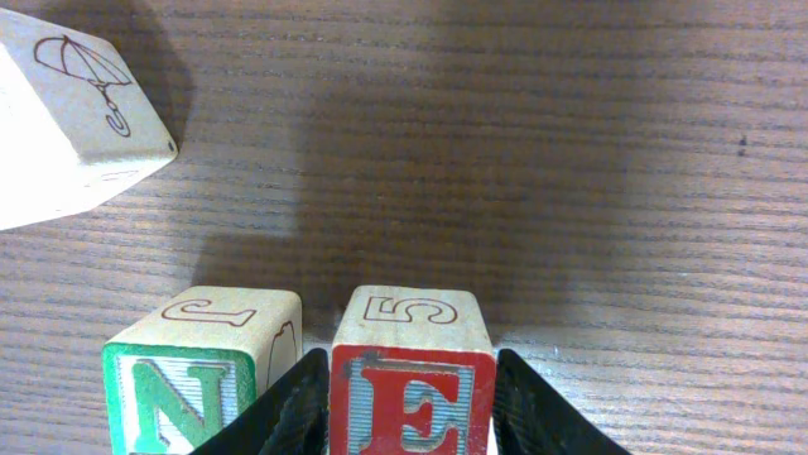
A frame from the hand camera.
[request] If the gripper swept sideways toward the cube at pixel <85, 138>, which of its sides, left or right, would the gripper reach last, as seen from the camera? Answer in JSON.
[reply] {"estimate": "left"}
[request] With y measured upward from the image's bottom edge, is the y of the cube at pixel <85, 138> greater than the y of the block at pixel <413, 364>? Answer in JSON.
[reply] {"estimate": "yes"}
[request] Suppose the cube at pixel <85, 138> got nudged directly away from the block at pixel <413, 364>. Would it move to the left or right in the image? Answer in JSON.
[reply] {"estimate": "left"}
